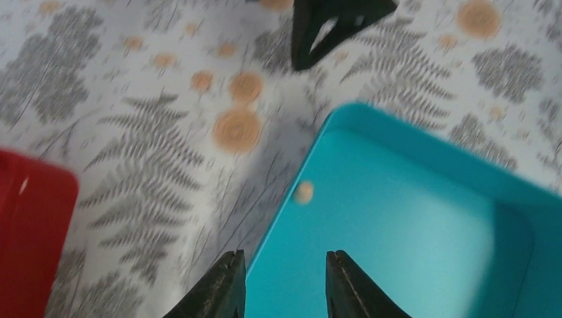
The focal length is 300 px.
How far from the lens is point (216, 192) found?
24.2cm

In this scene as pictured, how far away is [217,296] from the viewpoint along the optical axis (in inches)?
2.53

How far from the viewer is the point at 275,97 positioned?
263 millimetres

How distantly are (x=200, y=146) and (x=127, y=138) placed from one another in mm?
63

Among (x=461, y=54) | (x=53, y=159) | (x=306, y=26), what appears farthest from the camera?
(x=461, y=54)

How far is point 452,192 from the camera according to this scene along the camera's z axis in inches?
9.49

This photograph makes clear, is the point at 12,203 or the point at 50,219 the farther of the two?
the point at 50,219

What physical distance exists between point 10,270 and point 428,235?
28.8 cm

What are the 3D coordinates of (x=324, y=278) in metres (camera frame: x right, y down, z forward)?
(0.032, 0.090, 0.225)

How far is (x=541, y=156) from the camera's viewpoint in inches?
9.88

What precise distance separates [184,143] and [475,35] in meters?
0.284

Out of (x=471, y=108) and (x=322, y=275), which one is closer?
(x=322, y=275)

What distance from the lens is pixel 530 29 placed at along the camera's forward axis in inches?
11.11

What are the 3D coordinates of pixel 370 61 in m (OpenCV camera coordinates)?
(0.081, -0.089, 0.273)

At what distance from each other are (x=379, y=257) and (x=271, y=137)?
12.8 cm

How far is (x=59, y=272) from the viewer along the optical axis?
0.742 feet

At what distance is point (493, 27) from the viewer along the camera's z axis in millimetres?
283

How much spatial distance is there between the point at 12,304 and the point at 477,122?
370mm

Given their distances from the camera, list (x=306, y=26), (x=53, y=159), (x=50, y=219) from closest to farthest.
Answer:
1. (x=306, y=26)
2. (x=50, y=219)
3. (x=53, y=159)

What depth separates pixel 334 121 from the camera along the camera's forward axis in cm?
23.0

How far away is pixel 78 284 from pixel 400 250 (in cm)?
24.6

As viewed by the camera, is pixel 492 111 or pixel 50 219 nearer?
pixel 50 219

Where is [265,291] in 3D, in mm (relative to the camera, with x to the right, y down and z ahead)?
(-12, 98, 222)
